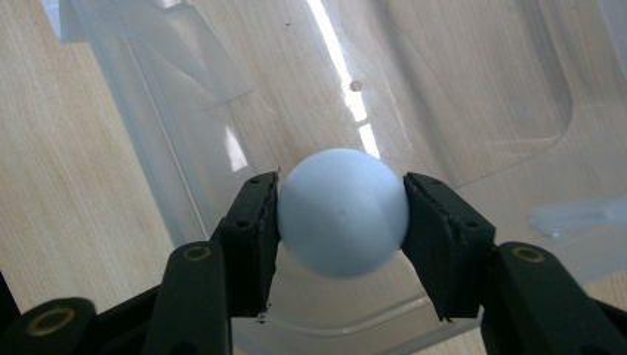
What distance separates point column 45, row 167 from the camera?
=> 17.4 centimeters
Distance of point column 494, row 255 from the lens?
=> 6.9 centimeters
Tell me the distance from the viewpoint to point column 17, row 142.
=> 17.3 centimeters
How much more distant from the viewpoint is point column 456, row 24 than point column 484, row 255?
=> 10.4 centimeters
